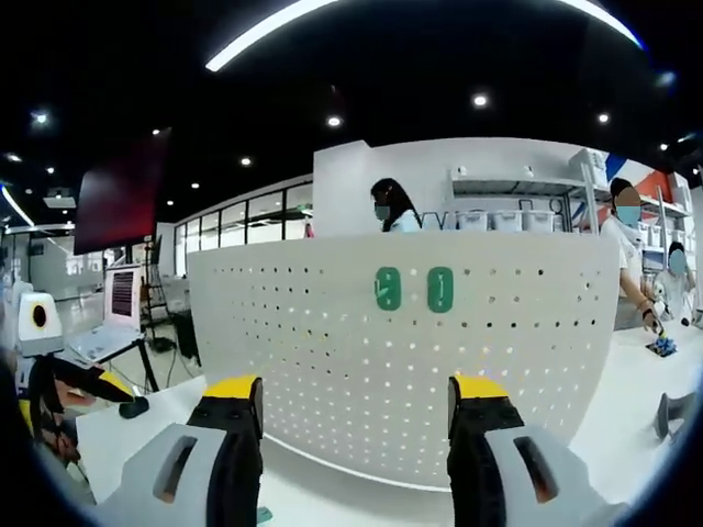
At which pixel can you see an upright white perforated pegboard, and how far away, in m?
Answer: 330,363, 0.3 m
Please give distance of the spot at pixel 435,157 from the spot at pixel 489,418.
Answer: ~2.9 m
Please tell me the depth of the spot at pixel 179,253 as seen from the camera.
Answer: ~5.0 m
